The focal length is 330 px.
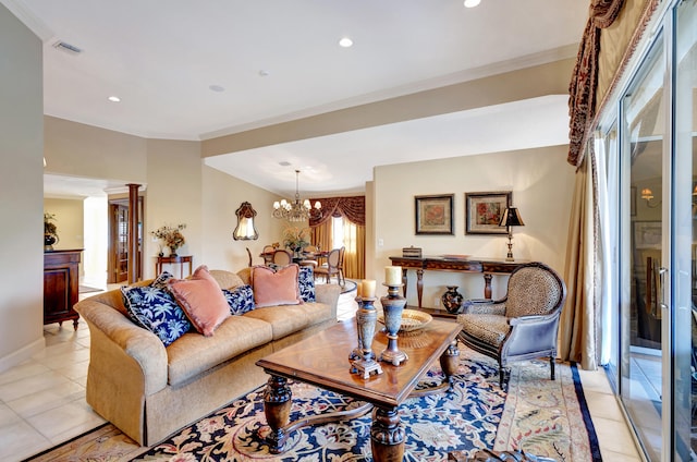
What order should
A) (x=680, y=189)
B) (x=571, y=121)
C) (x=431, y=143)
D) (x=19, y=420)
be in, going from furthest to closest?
(x=431, y=143) > (x=571, y=121) > (x=19, y=420) > (x=680, y=189)

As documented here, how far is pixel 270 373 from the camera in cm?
189

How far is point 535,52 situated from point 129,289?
4.16 m

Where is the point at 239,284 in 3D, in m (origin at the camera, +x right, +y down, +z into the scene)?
(-1.15, 0.57, 3.44)

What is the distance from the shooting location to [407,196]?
558cm

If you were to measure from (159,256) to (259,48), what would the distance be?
4661mm

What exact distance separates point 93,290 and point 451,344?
7.58 m

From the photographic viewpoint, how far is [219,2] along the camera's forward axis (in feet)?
8.65

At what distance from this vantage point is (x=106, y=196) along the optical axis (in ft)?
26.9

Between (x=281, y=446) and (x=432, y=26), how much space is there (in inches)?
134

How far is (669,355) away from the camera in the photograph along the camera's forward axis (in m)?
1.53

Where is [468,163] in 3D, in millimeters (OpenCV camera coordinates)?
(1857, -1033, 5043)

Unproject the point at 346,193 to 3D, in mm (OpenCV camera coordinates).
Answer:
(-44, -1007, 8758)

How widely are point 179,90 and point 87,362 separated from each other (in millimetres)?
3357

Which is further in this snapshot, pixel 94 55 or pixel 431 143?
pixel 431 143

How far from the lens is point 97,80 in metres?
4.07

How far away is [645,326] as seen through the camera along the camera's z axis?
2.14 metres

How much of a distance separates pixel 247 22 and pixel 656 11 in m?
2.80

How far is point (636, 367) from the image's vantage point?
233cm

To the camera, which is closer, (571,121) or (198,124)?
(571,121)

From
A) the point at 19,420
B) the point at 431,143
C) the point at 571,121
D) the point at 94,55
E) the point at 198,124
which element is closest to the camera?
the point at 19,420

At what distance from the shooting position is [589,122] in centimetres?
266

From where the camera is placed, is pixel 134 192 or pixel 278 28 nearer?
pixel 278 28
